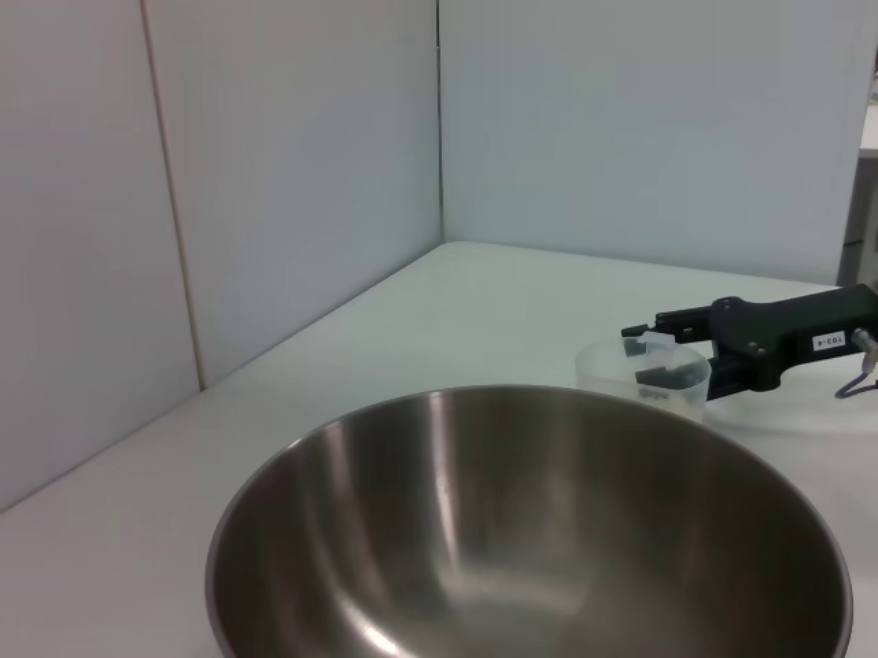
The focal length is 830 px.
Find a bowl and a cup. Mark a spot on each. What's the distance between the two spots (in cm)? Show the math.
Bowl: pixel (535, 536), depth ≈ 40.0 cm
Cup: pixel (645, 374), depth ≈ 48.9 cm
Difference across the image ≈ 10.5 cm
Depth difference = 48.9 - 40.0 = 8.9 cm
Total distance = √(difference across the image² + depth difference²) = √(10.5² + 8.9²) = 13.8 cm
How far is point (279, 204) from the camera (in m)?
0.638
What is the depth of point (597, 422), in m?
0.395
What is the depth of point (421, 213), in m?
0.854
